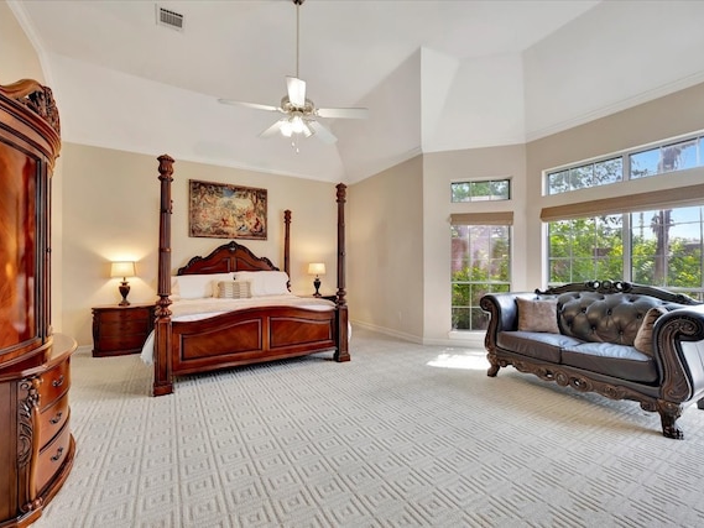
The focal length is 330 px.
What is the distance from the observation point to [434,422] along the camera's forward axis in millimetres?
2642

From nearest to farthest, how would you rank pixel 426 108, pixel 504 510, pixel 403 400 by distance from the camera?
1. pixel 504 510
2. pixel 403 400
3. pixel 426 108

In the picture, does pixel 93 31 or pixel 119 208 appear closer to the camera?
pixel 93 31

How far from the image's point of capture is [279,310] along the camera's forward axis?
4.05m

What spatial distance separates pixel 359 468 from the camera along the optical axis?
2054 mm

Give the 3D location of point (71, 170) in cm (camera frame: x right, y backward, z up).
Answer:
(-407, -488, 136)

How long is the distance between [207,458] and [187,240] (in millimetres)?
4231

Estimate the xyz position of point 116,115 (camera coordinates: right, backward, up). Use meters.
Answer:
(-3.42, -4.88, 2.16)

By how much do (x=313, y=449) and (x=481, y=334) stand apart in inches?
138

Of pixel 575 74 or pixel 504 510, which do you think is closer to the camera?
pixel 504 510

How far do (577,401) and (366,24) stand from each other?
4464 mm

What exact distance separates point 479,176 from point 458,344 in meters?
2.61

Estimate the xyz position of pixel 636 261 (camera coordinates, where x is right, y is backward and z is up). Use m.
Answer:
(3.31, -3.76, 0.03)

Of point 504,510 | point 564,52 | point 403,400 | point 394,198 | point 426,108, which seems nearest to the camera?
point 504,510

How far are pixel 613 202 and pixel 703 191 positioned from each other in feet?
2.53

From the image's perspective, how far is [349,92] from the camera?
16.4 ft

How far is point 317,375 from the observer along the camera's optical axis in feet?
12.6

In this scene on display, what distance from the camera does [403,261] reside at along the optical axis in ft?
18.6

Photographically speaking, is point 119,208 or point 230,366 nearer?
point 230,366

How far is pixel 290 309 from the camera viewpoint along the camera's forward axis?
4.12 m

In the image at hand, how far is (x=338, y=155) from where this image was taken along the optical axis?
665 cm

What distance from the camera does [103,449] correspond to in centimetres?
229

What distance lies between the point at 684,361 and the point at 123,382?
5129mm
